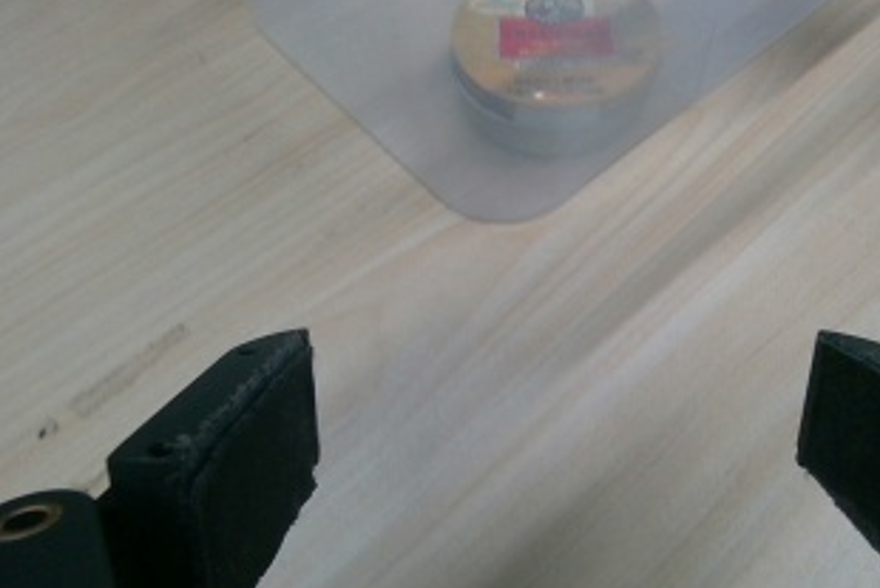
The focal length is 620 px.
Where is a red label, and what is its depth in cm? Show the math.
Location: (577, 38)
Opposite edges: (501, 38), (611, 38)
Size in pixels = 611 − 501 = 110 px
Physical size ≈ 4.0 cm
Depth = focal length × physical size / size in pixels = 620 × 4.0 / 110 = 22.5 cm
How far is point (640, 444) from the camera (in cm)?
16.9
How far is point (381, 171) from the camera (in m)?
0.217
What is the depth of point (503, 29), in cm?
21.3
